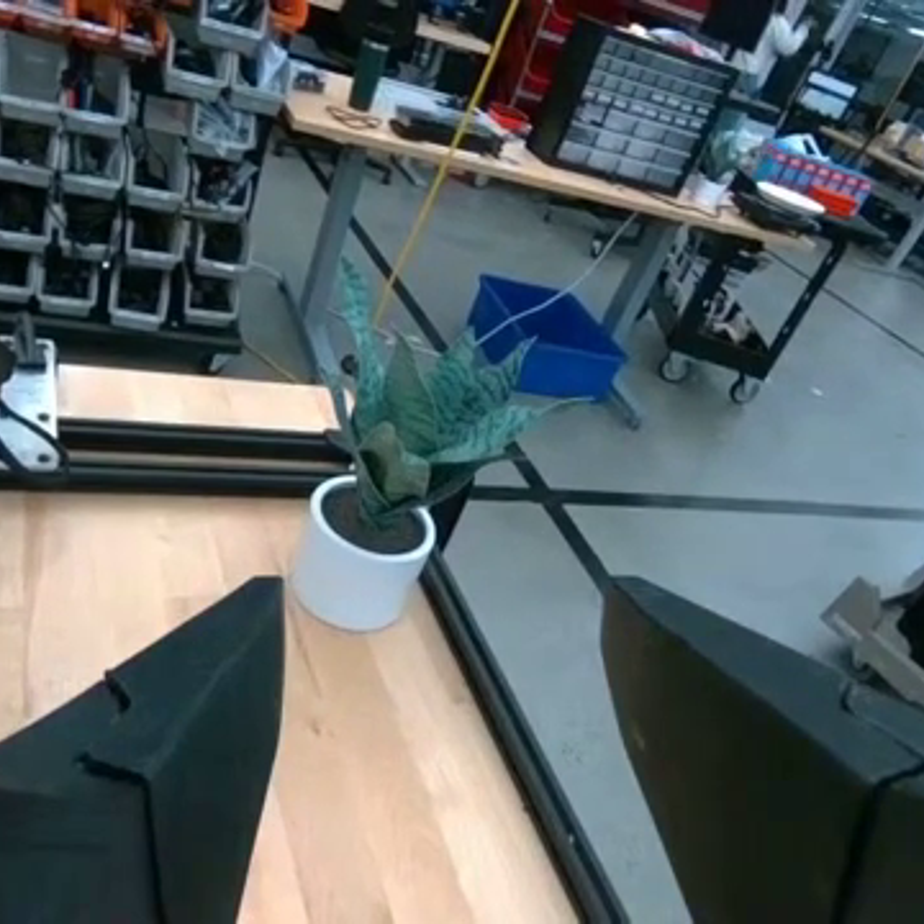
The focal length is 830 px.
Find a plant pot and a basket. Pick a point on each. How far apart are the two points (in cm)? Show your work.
Plant pot: at (347, 581), depth: about 58.7 cm
Basket: at (576, 358), depth: about 286.2 cm
Gap across the image: about 87.9 cm
Depth gap = 286.2 - 58.7 = 227.5 cm
Distance = sqrt(gap across the image^2 + depth gap^2) = sqrt(87.9^2 + 227.5^2) = 243.9 cm
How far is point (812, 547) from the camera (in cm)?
260.7
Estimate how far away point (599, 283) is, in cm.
372.0
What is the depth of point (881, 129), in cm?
529.5
